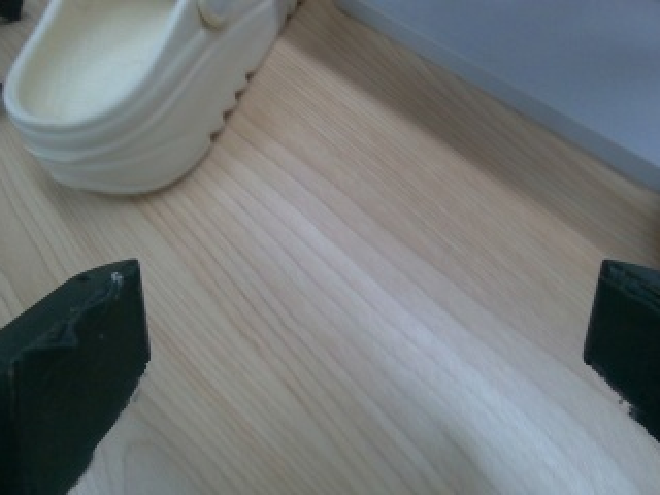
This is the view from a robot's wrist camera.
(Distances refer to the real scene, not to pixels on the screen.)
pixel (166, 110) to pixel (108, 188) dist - 4.9 centimetres.
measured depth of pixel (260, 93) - 25.1 centimetres.
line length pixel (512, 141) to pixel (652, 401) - 16.7 centimetres.
